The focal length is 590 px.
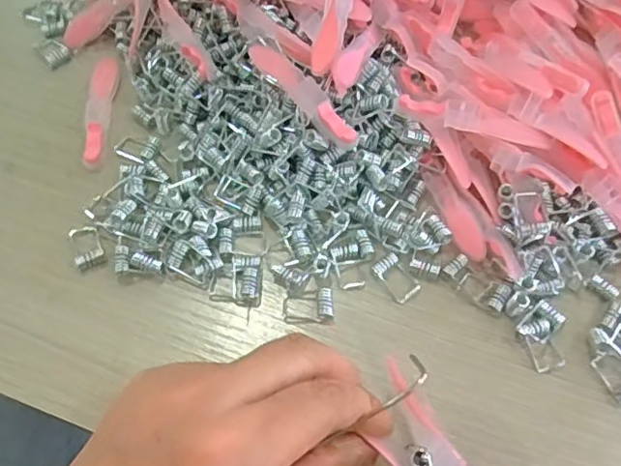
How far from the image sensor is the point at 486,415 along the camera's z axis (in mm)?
251

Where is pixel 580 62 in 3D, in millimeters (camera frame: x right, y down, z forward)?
(151, -96, 328)

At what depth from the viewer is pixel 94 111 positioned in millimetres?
333

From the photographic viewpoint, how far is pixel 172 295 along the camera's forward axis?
28.3 centimetres

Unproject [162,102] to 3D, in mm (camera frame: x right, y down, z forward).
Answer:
(-85, -75, 336)

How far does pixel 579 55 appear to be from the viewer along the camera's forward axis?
33.0cm

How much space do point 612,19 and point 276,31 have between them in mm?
195

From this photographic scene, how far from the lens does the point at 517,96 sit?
306mm

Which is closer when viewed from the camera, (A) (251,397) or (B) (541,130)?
(A) (251,397)

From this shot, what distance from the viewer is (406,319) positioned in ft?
0.901

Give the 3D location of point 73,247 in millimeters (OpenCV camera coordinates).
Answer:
(-121, 8, 298)

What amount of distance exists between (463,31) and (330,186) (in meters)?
0.145

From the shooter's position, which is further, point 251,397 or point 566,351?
point 566,351

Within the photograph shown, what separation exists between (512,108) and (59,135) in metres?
0.246

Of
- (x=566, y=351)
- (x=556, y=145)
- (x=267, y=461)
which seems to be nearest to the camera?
(x=267, y=461)

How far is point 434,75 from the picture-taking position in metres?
0.314

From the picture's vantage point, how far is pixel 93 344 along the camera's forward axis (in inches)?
10.86

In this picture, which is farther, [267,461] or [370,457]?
[370,457]

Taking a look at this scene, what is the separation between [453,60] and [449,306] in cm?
13.8

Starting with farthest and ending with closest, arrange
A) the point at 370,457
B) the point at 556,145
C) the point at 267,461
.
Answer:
the point at 556,145, the point at 370,457, the point at 267,461

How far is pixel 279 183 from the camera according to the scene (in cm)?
30.6

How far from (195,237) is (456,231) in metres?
0.129

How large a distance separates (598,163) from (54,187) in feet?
0.918
